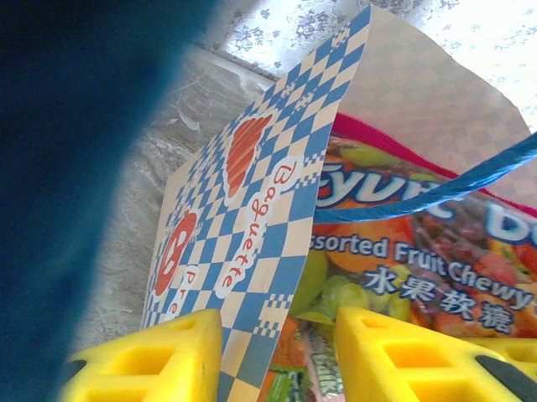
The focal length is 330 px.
the paper bag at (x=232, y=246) horizontal offset from tool tip (inches) ... 0.8 to the left
the paper bag approach depth from the fingertips (inches) ... 2.0
